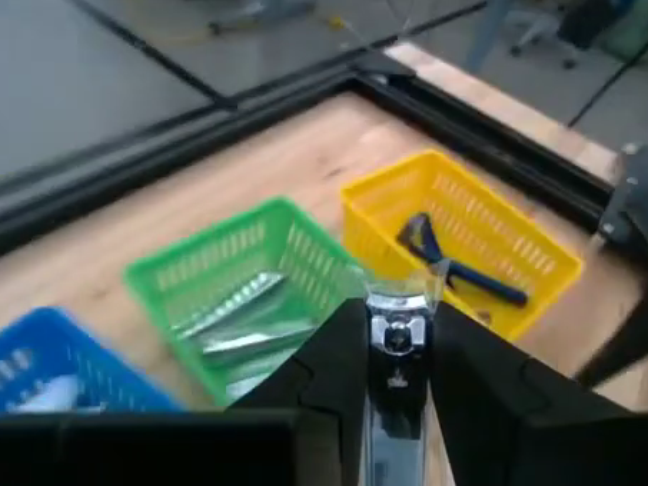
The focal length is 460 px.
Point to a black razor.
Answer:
(445, 262)

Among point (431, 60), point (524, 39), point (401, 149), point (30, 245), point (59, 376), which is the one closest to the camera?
point (59, 376)

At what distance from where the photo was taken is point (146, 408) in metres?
0.215

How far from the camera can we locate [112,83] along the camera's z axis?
74.23 inches

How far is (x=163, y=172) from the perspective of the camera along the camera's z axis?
377mm

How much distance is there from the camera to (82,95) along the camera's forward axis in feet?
5.921

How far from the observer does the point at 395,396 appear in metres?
0.093

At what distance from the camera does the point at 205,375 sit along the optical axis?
225 millimetres

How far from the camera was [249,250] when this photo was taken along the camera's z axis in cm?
30.1

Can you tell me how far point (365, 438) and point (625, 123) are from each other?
2.680m

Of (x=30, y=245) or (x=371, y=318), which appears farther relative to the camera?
(x=30, y=245)

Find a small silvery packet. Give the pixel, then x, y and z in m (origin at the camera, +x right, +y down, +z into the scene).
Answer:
[398, 298], at (0.016, 0.012, 0.098)

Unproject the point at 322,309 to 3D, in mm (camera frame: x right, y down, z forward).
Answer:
(0, 44, 310)

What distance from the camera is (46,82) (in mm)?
1820

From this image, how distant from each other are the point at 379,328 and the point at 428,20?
293.0cm

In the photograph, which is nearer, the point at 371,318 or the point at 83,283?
the point at 371,318

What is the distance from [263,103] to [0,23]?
219.9cm

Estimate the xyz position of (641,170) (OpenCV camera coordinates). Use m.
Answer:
(0.338, -0.077, 0.467)

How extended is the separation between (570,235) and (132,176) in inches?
14.88
